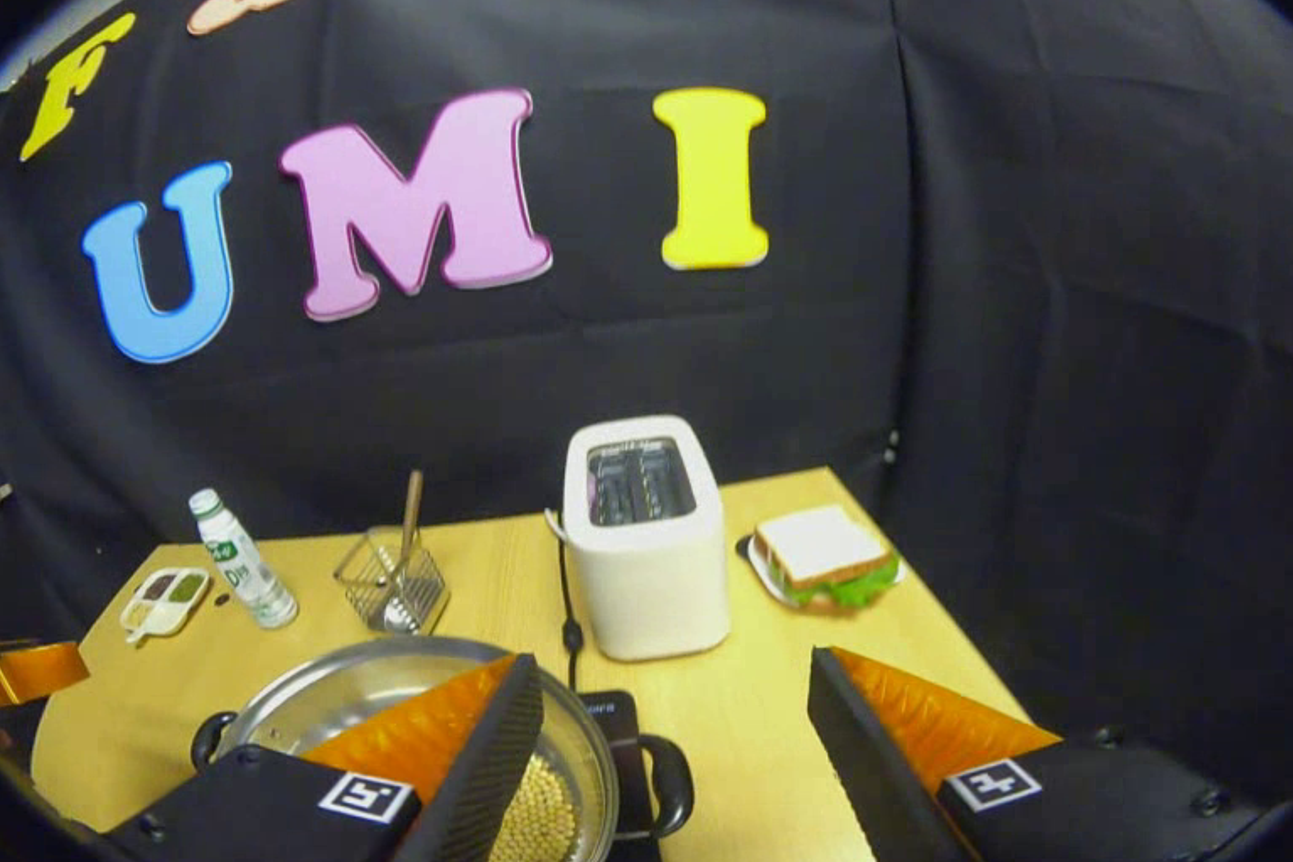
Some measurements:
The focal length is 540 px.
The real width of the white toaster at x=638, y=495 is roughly 4.6in.
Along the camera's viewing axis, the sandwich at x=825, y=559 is 19.2in out.
